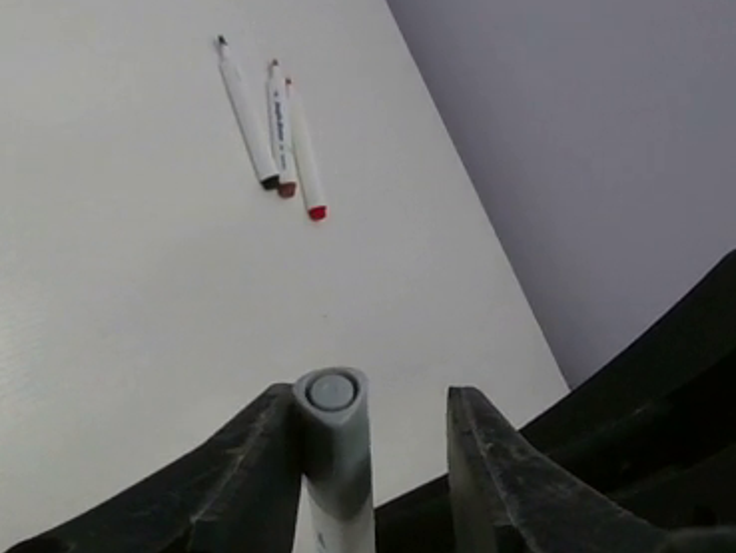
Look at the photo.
Quick one: depth of the point at (x=633, y=224) (centimetres)? 73.2 centimeters
By how much does the camera's distance to the point at (x=495, y=272) exceed its distance to the point at (x=206, y=90) (centimetres)? 21.5 centimeters
I'm checking: the point at (x=12, y=24) further than 24 centimeters from the camera? Write 1 for yes and 0 for no. 1
Identify the one closer to the camera: the point at (x=184, y=196) or the point at (x=577, y=74). The point at (x=184, y=196)
How far does the point at (x=419, y=188) lie from the point of view of this shot (centimetres)? 67.6 centimeters
Calculate the distance from the point at (x=633, y=224) to the point at (x=12, y=24). I need it in centimetres. 54.3 centimeters
How long would a straight line from the point at (x=495, y=272) to the point at (x=184, y=196) be (centimetres)? 35.0 centimeters
